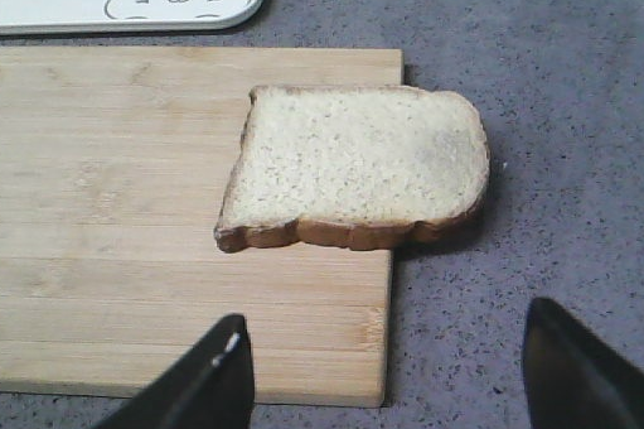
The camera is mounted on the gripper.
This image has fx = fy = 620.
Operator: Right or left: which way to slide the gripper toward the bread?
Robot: Left
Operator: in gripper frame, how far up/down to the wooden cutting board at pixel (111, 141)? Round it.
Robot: 0.04 m down
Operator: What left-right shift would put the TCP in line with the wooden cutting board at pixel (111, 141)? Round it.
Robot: 0.17 m left
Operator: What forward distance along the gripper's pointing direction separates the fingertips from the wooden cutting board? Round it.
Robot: 0.26 m
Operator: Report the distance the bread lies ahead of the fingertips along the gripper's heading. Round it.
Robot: 0.21 m
